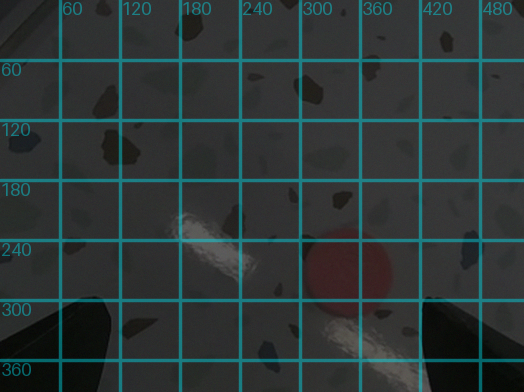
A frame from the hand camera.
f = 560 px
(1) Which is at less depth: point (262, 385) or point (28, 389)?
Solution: point (28, 389)
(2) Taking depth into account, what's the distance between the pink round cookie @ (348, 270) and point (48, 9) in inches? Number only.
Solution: 8.7
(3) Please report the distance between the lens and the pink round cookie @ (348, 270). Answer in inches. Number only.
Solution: 11.0
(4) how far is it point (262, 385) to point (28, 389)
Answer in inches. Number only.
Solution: 7.0
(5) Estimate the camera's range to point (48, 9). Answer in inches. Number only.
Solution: 12.7
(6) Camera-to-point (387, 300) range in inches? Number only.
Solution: 11.0
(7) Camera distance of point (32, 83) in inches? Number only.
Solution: 12.1
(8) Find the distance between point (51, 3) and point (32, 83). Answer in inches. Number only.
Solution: 2.0
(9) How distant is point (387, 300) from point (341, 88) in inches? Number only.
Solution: 4.7
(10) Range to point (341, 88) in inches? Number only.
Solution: 12.4
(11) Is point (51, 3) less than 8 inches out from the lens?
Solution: nope
